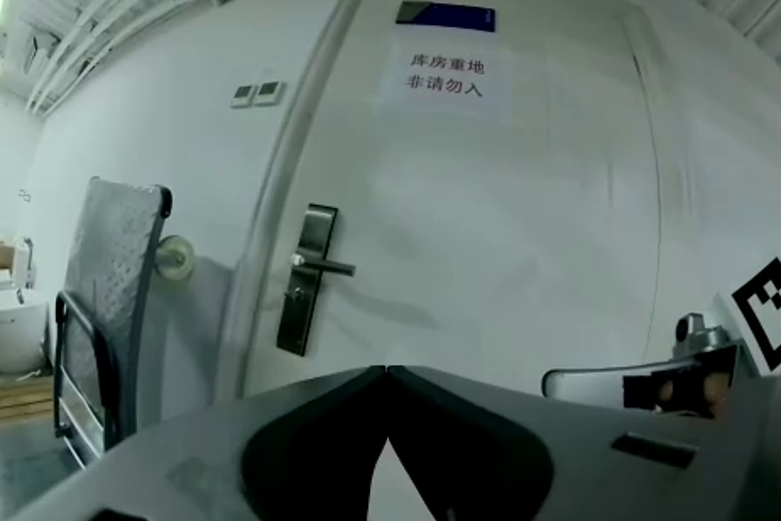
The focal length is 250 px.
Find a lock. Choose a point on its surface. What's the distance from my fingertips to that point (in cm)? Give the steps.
Where the fingertips would meet: pixel (395, 357), depth ≈ 11.0 cm
Lock: pixel (306, 279), depth ≈ 52.2 cm
Ahead = object depth - fingertip depth = 52.2 - 11.0 = 41.2 cm
Right of the fingertips ≈ -15.7 cm
Down from the fingertips ≈ 3.1 cm
Total distance = √(ahead² + right² + down²) = √(41.2² + (-15.7)² + 3.1²) = 44.2 cm
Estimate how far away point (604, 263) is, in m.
0.421
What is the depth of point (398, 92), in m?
0.562
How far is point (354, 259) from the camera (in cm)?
52.1
